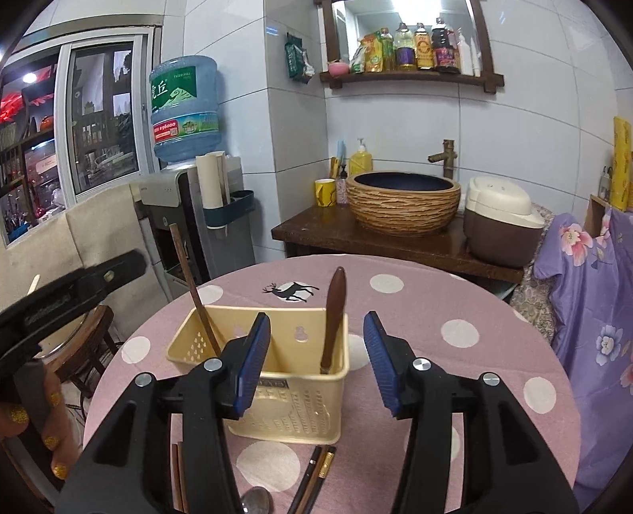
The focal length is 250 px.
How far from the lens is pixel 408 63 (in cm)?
64.3

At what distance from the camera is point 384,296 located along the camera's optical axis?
0.45 meters

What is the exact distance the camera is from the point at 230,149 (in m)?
0.83

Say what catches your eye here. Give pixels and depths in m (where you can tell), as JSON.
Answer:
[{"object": "metal spoon", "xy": [257, 503]}, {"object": "dark wooden handle", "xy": [334, 316], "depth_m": 0.188}, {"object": "holder", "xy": [275, 381], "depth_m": 0.148}, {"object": "pink dotted tablecloth", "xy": [476, 357], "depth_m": 0.290}]

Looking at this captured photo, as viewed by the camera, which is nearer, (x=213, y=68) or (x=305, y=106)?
(x=213, y=68)

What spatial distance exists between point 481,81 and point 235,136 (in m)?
0.94

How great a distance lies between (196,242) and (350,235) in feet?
1.62

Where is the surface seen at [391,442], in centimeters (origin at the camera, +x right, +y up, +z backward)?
(8.3, -20.8, -20.7)

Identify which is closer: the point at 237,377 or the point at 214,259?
the point at 237,377

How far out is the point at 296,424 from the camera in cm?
18.9

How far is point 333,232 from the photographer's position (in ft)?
2.44

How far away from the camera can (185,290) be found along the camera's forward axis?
864 millimetres

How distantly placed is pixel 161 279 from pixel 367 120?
44.65 inches

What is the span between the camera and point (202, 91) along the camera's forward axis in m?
0.61

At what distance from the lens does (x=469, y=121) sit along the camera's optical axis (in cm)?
70.9

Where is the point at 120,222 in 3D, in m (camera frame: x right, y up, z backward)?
(-0.760, 0.134, -0.721)

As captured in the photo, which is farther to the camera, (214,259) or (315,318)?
(214,259)

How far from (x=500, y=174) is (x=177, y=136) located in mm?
1186
